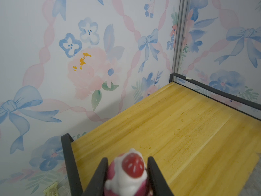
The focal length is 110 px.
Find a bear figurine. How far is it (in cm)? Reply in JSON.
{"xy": [130, 171], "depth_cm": 6.5}
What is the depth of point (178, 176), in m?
0.146
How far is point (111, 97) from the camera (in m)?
0.513
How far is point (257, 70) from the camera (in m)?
0.480
